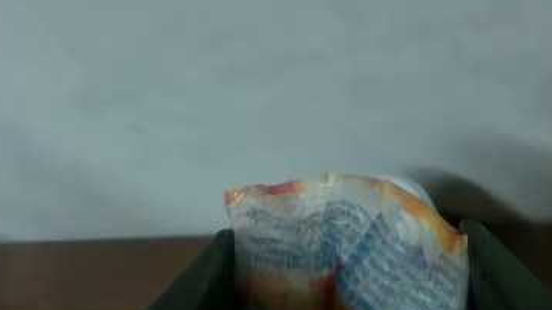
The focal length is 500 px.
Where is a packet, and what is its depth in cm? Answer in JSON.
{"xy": [350, 252], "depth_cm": 7.7}
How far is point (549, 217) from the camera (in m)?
0.265
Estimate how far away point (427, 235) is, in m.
0.079
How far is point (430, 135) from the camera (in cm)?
25.1
